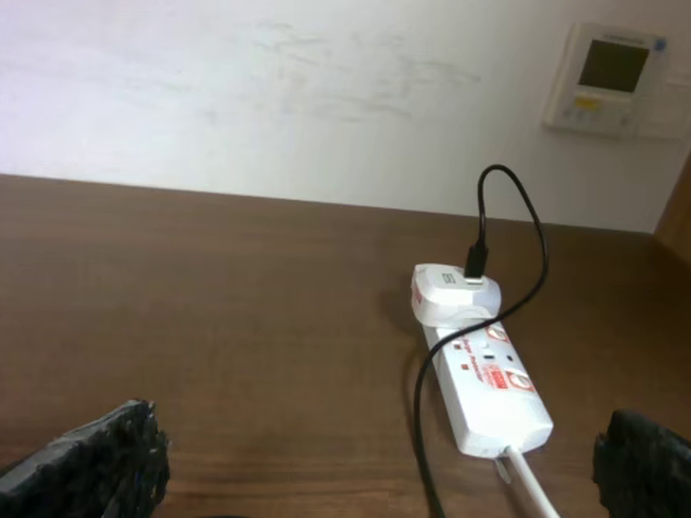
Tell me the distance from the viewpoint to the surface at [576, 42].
0.548 metres.

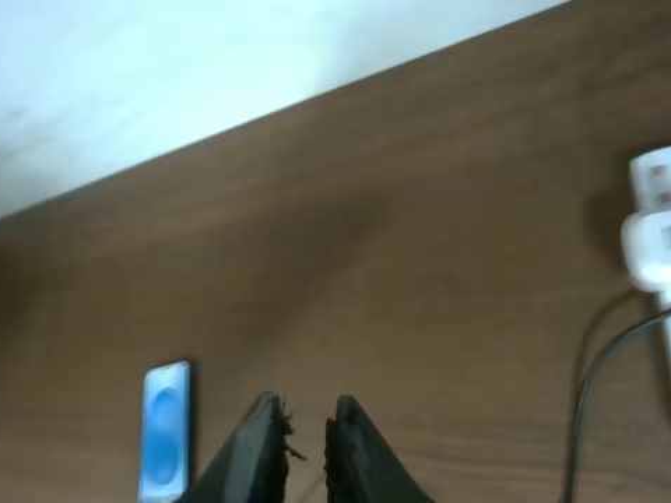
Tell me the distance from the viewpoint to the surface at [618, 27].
0.421 metres.

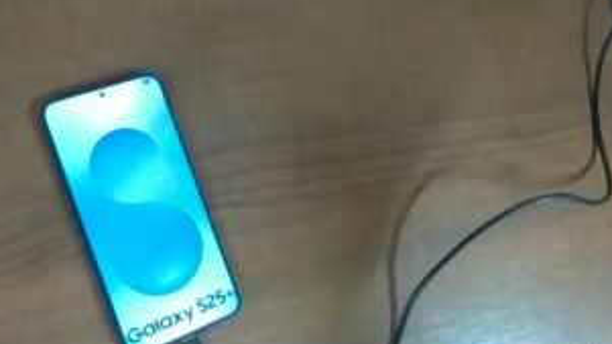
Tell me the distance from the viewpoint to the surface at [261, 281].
0.429 metres.

